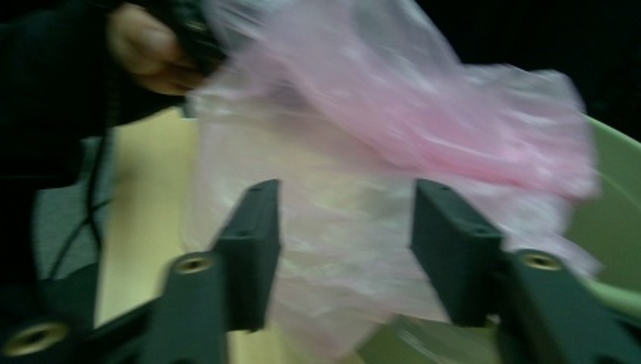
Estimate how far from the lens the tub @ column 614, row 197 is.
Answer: 244 mm from the camera.
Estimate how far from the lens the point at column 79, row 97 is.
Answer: 276 mm from the camera.
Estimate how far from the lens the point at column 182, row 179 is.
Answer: 397 mm from the camera.
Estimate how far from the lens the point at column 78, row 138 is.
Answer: 313 mm from the camera.
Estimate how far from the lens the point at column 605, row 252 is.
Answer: 240 mm from the camera.
